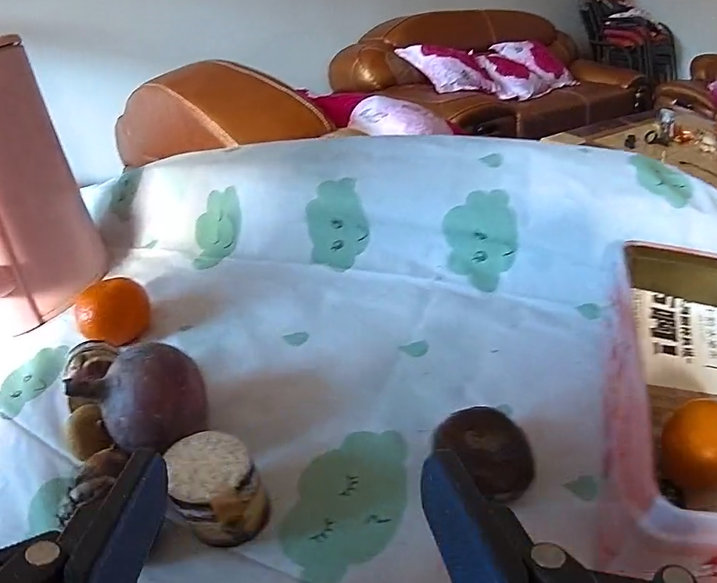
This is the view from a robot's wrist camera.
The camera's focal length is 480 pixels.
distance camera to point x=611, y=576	0.068 metres.
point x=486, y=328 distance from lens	0.241 metres.
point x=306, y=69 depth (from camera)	2.464 metres.
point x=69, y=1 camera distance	1.602 metres.
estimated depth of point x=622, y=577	0.067 metres.
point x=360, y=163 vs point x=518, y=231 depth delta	0.048 metres.
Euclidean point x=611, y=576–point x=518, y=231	0.215 metres.
